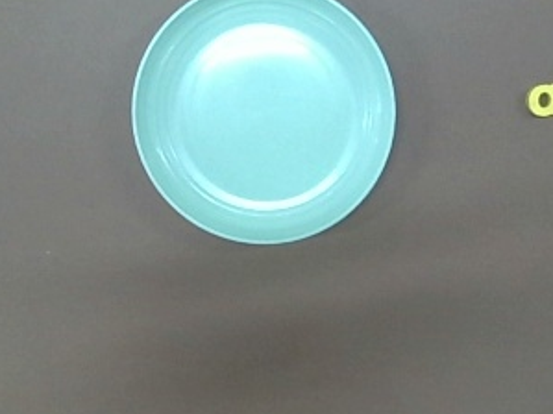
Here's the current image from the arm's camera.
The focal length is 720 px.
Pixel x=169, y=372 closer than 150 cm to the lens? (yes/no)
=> yes
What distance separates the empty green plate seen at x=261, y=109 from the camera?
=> 55.5 cm
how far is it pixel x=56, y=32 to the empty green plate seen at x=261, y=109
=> 17.0 cm
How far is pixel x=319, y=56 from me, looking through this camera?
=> 54.6 cm
